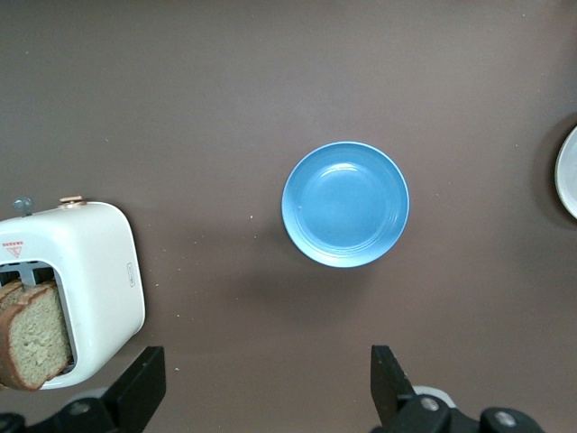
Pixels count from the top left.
Measured against the claw, the bread slices at column 35, row 336 lies left.
Looking down the gripper's axis, the fingertips are behind the bread slices at column 35, row 336 by 22.2cm.
